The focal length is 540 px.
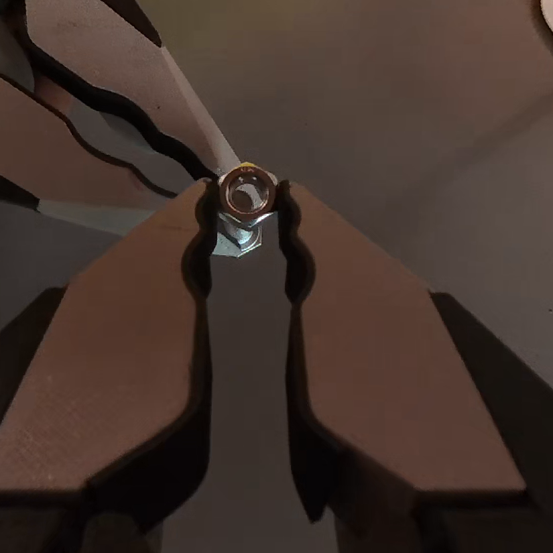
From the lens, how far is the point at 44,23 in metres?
0.153

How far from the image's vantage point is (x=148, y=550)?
0.196 feet

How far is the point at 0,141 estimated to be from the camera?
0.490ft

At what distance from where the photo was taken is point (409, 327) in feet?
0.295

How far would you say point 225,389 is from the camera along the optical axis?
0.827 feet
